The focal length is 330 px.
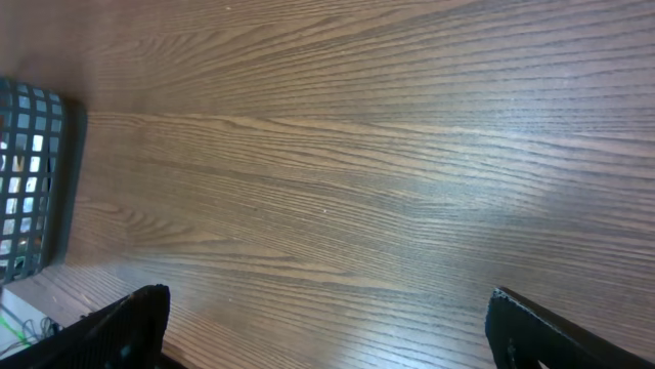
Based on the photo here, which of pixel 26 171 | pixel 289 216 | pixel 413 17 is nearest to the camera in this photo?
pixel 413 17

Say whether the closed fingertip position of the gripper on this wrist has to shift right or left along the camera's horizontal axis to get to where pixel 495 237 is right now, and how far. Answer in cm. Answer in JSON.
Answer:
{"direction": "right", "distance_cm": 15.4}

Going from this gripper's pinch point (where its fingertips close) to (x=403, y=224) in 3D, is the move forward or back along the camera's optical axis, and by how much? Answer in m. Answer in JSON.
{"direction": "forward", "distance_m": 0.243}

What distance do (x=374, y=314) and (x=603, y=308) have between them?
0.195 meters

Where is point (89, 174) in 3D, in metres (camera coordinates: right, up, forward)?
(-0.441, 0.015, 0.617)

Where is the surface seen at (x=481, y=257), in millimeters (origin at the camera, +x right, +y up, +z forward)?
(144, -69, 303)

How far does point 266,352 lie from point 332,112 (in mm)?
306

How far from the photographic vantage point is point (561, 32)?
27.7 centimetres

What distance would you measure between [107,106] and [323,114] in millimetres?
446

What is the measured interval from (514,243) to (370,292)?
0.147 metres

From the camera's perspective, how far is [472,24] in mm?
310

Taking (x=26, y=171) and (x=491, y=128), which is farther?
(x=26, y=171)

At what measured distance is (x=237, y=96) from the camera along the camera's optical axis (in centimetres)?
44.6

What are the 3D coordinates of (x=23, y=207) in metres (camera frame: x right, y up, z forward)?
(-0.498, -0.041, 0.542)

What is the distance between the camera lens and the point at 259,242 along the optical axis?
0.424m

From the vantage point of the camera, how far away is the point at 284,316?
405 millimetres

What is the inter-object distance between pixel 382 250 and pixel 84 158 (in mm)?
601

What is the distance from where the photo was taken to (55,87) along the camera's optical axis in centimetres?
68.6

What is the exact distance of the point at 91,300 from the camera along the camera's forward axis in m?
0.609

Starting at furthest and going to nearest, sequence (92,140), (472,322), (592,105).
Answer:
(92,140)
(472,322)
(592,105)

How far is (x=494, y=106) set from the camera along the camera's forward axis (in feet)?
0.983

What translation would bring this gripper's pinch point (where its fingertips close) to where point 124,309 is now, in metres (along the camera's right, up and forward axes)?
(-0.047, 0.005, -0.018)

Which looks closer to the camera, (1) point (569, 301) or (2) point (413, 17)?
(1) point (569, 301)

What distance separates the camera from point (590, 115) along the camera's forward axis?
267mm

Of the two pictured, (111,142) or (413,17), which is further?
(111,142)

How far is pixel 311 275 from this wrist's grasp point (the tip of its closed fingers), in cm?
30.1

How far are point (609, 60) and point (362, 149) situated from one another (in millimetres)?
218
